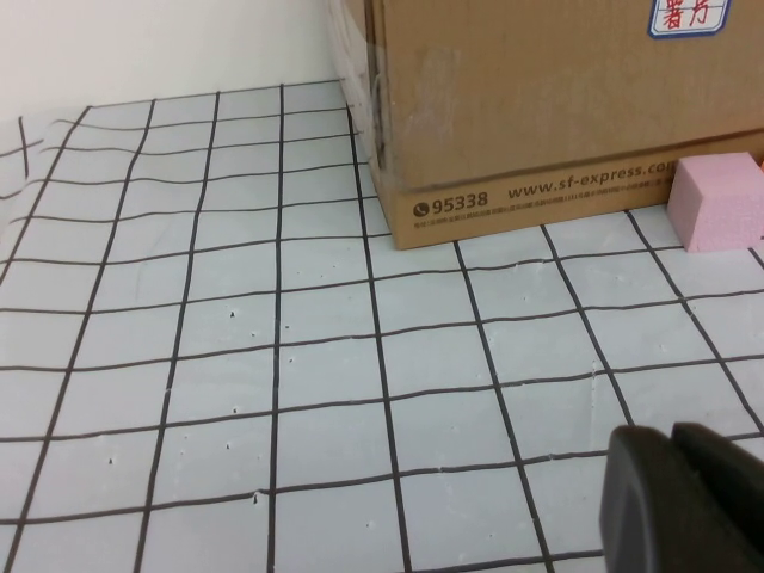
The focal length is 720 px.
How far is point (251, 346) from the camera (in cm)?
35.9
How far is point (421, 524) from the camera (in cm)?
27.9
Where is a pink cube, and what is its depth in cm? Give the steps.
Pixel: (721, 202)
Endpoints: (713, 154), (719, 250)
Apparent size = sqrt((719 - 713)^2 + (250 - 154)^2) = 96 px
True size ≈ 5.0 cm
Distance from the camera = focal length * true size / apparent size = 720 * 5.0 / 96 = 37.5 cm
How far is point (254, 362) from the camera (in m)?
0.35
